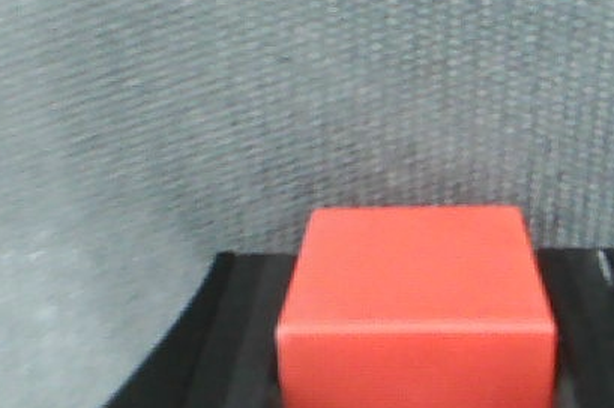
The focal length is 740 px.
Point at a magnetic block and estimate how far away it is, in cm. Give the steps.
Position in the image: (416, 335)
Edges: (278, 345), (554, 345)
Span in the image = 554 - 278 = 276 px
Physical span ≈ 3.4 cm
Distance from the camera = focal length * physical span / span in the image = 740 * 3.4 / 276 = 9.1 cm
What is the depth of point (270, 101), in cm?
12.3
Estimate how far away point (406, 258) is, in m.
0.104
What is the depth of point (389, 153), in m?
0.125
